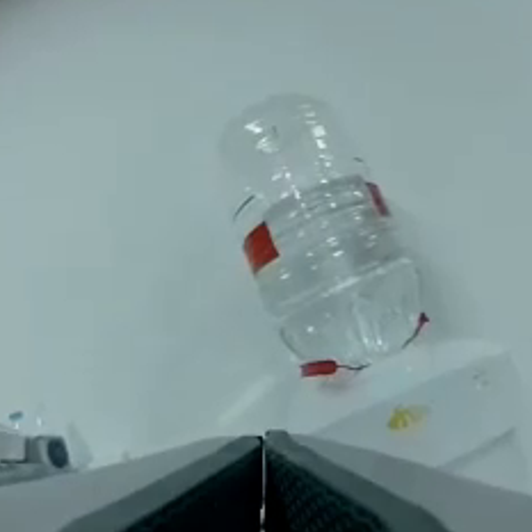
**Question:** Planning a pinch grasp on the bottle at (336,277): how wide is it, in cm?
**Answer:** 21.4 cm or so.

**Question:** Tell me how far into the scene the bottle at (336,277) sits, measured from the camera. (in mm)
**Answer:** I'd say 455 mm.

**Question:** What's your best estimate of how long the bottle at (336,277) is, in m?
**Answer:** close to 0.413 m

